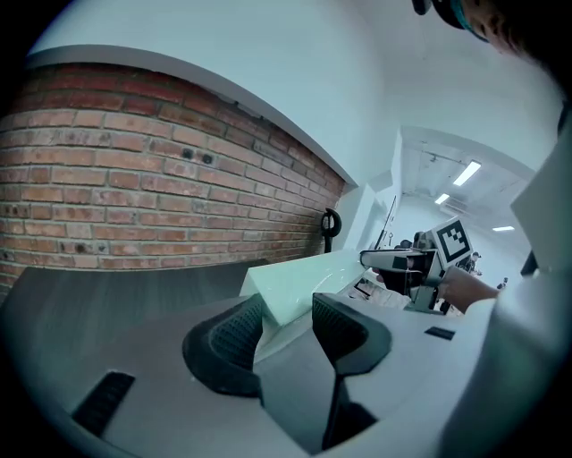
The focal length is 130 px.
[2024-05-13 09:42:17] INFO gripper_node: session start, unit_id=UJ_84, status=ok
Between the spot at pixel column 215, row 120 and the spot at pixel column 232, row 259, how much farther out is the latter, in mm? Number only.
Answer: 262
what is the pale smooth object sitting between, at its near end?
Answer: Its near end is between the two black gripper fingers.
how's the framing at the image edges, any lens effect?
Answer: Fisheye distortion with dark corners
What's the camera depth reading for the spot at pixel column 242, row 226, in mm? Number only.
Answer: 610
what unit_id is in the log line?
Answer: UJ_84
Could you estimate how far the point seen at column 299, row 284 is from the camera, in mm? Number only.
Answer: 113
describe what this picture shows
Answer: A fisheye wrist view of a black-fingered gripper at a pale, smooth-faced object, with a brick wall on the left and a bright white room with another device carrying a square marker on the right.
For this photo, is the spot at pixel column 199, row 159 or the spot at pixel column 390, row 218 closer to the camera?
Answer: spot at pixel column 199, row 159
